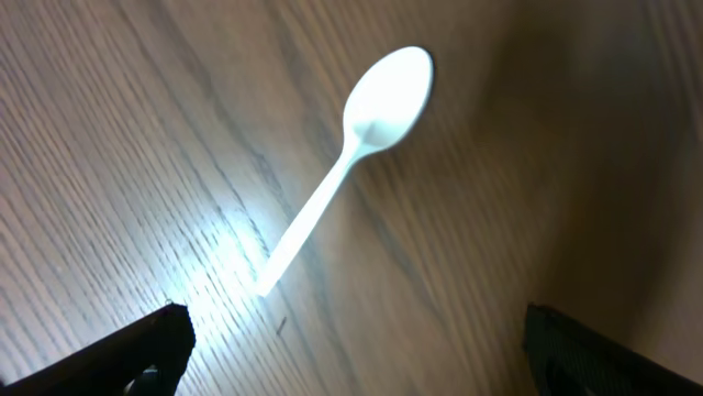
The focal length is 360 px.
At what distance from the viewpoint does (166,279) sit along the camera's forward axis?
21.5 cm

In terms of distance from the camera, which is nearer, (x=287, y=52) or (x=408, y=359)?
(x=287, y=52)

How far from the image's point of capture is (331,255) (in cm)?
21.5

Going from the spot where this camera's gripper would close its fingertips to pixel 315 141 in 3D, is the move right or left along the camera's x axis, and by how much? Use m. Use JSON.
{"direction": "left", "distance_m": 0.021}

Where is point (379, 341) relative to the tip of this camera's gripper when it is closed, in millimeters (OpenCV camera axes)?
(17, 55, 127)

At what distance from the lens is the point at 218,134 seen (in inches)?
8.10

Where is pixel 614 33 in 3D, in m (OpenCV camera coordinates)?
(0.149, -0.095, 0.202)

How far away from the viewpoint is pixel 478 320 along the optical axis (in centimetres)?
22.1

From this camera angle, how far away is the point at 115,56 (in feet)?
0.656

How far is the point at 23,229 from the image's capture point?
21.0cm

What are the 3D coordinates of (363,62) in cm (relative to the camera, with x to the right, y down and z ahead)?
(0.5, -7.7, 20.2)

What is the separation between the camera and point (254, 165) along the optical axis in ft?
0.683

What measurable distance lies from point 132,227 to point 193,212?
3.8 centimetres

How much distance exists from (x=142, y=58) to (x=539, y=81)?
0.747ft

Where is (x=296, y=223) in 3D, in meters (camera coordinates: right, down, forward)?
(-0.034, 0.015, 0.212)

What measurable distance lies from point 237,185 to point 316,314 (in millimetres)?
91

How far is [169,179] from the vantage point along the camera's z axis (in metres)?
0.208

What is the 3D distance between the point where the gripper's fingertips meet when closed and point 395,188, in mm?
125

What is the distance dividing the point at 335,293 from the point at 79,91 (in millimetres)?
189

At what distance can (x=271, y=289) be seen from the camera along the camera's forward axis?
0.217 metres

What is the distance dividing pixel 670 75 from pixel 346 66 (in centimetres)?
18.9

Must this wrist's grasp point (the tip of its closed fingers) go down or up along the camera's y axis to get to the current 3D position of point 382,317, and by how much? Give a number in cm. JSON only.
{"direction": "down", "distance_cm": 4.0}

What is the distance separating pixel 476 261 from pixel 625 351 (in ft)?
0.495
